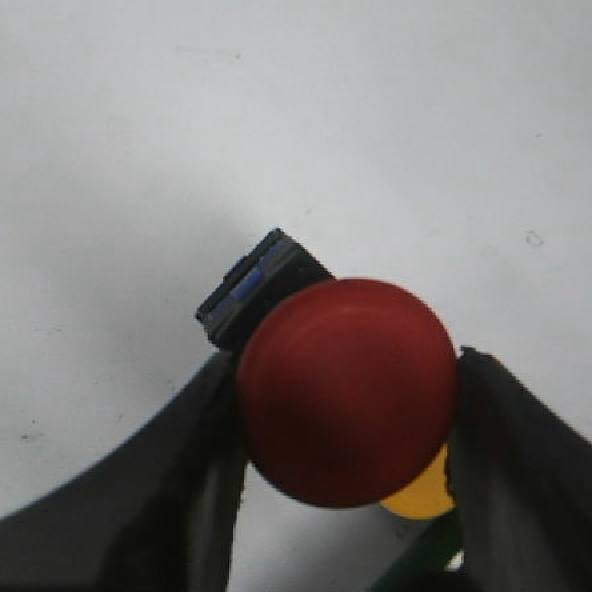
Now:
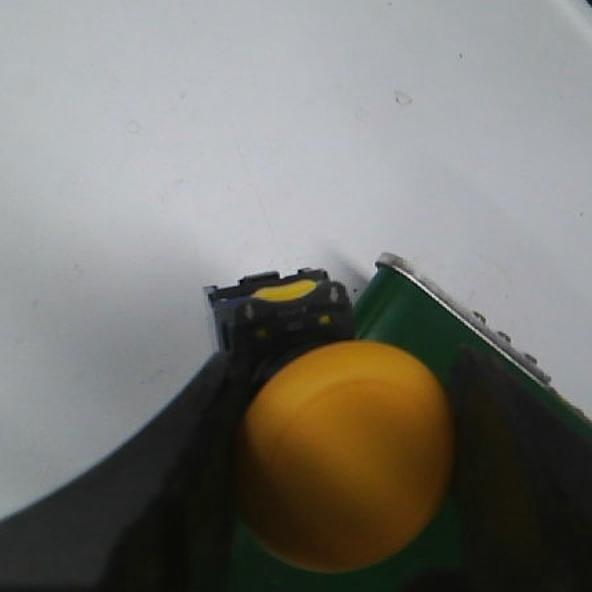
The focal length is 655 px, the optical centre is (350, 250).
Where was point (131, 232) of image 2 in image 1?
hidden
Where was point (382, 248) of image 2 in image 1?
hidden
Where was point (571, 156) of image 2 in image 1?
out of view
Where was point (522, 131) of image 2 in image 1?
out of view
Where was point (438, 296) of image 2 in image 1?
hidden
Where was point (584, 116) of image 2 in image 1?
out of view
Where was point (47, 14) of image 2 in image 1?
[190, 117]
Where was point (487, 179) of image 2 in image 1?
out of view
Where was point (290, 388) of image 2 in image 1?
moved
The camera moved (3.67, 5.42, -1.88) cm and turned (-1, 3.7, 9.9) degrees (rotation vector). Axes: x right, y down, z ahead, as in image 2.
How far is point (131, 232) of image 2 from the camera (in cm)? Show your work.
Same point in image 1: hidden, so can't triangulate
Depth by eye ≈ 28.1 cm
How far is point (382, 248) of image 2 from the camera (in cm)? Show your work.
Same point in image 1: hidden, so can't triangulate
Depth by eye ≈ 31.8 cm
